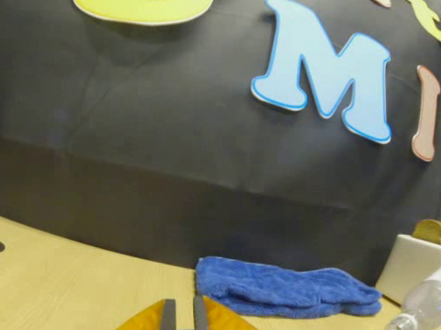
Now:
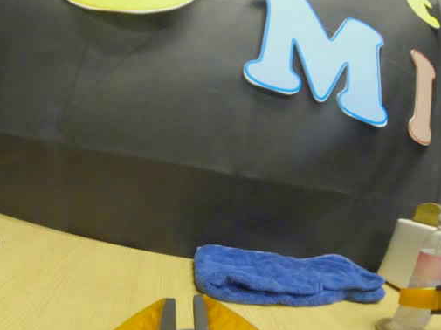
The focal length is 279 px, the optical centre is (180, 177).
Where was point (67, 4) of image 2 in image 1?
[79, 13]
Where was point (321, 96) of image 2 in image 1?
[327, 112]
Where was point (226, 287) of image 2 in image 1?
[227, 298]
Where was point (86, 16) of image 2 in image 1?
[97, 25]
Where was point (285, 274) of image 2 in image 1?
[284, 287]
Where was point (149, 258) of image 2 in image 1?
[152, 268]
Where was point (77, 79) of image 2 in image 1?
[87, 89]
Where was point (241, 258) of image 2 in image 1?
[242, 270]
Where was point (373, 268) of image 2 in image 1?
[371, 282]
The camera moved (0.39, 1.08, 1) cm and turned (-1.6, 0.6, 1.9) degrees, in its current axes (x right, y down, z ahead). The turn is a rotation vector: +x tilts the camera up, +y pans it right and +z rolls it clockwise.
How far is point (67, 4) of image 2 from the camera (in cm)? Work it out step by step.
In image 1: (79, 13)
Lens distortion: too large to triangulate
Depth ~ 44.7 cm
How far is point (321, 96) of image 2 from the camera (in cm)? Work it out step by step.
In image 1: (327, 112)
Lens distortion: too large to triangulate
Depth ~ 52.2 cm
